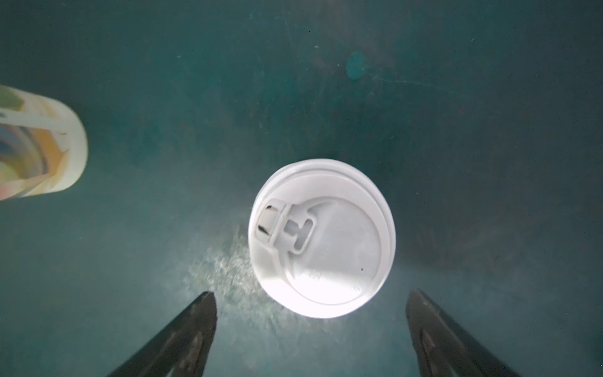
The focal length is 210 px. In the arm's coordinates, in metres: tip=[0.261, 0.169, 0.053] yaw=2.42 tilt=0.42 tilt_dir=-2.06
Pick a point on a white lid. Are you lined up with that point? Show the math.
White lid: pixel (308, 238)
Going straight down, the gripper lands at: (309, 282)
Gap right in the image ≈ 0.000 m
Gap up in the image ≈ 0.023 m
Image right, in the arm's axes = (cos(yaw), sin(yaw)) = (cos(2.42), sin(2.42)) = (-0.751, 0.661)
Image up, in the arm's axes = (-sin(yaw), cos(yaw)) = (-0.661, -0.751)
Move = gap right · image right + gap up · image up = 0.000 · (-0.751, 0.661) + 0.023 · (-0.661, -0.751) = (-0.015, -0.017) m
New position = tip + move = (0.261, 0.169) + (-0.015, -0.017) = (0.246, 0.152) m
Length of the move = √((-0.015)² + (-0.017)²) = 0.023 m
Lined up (within 0.02 m)? 0.023 ≥ 0.02, so no
